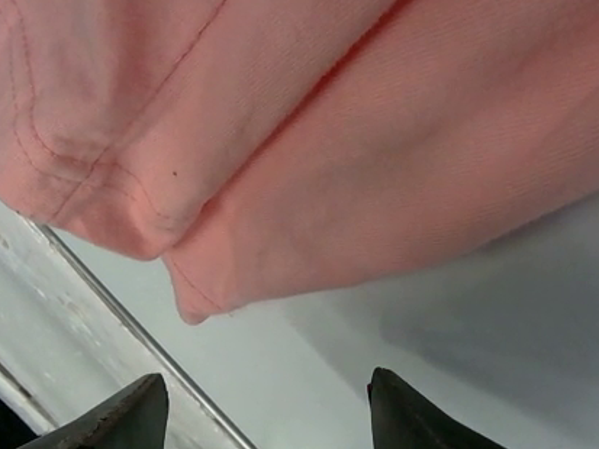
> Estimate the distance between the fingertips and the cloth located at (x=283, y=126). Round it. Say it as you would aloud.
Seven centimetres.
